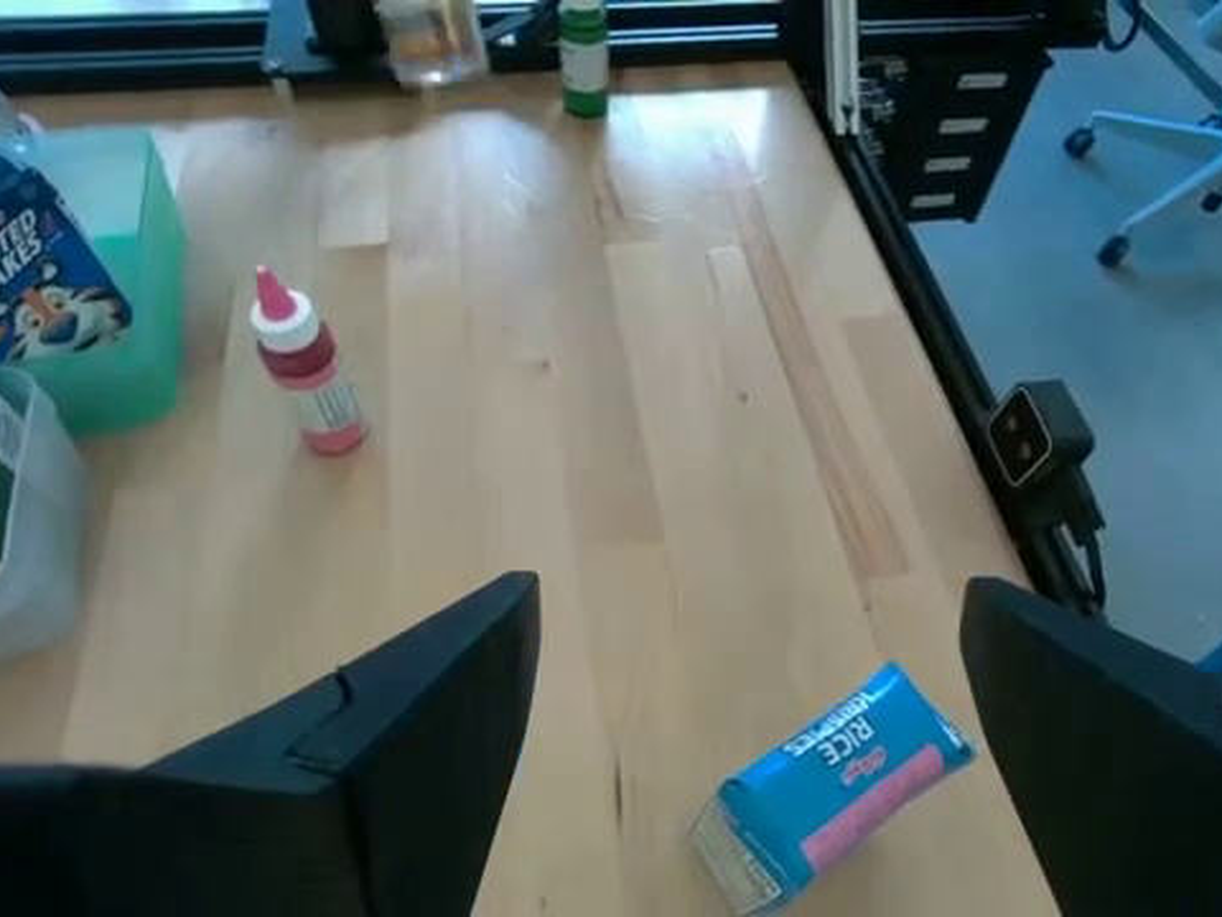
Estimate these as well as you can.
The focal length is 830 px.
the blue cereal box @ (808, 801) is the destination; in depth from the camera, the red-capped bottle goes closer
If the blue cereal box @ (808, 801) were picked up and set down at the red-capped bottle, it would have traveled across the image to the left.
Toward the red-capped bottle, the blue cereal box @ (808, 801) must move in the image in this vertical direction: up.
